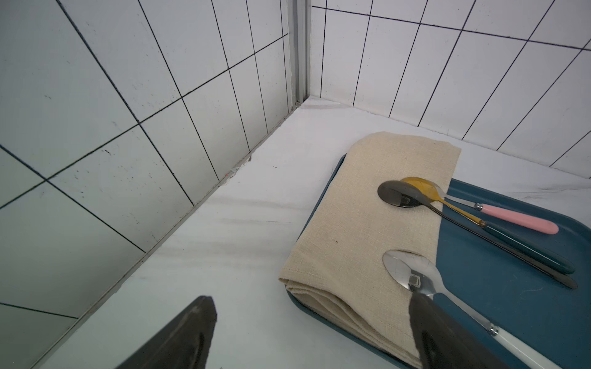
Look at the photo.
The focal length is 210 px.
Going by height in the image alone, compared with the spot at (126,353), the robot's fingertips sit higher.
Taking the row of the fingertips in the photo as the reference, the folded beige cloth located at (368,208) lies above it.
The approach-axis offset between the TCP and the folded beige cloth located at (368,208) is 0.150 metres.
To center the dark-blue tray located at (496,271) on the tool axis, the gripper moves 0.202 metres right and 0.087 metres down.
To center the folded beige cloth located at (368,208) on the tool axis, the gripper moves 0.079 metres right and 0.050 metres down.
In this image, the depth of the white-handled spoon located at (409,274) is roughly 0.204 metres.
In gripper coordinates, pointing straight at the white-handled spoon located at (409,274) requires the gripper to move down.
